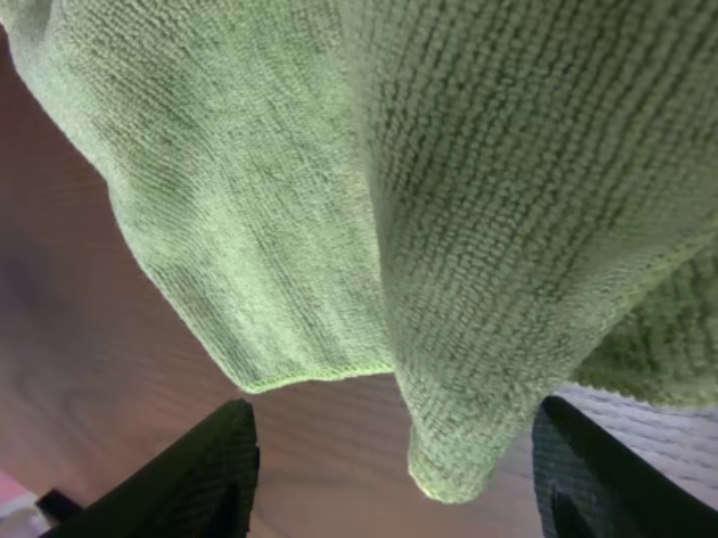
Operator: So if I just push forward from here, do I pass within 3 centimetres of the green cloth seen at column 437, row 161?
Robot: nope
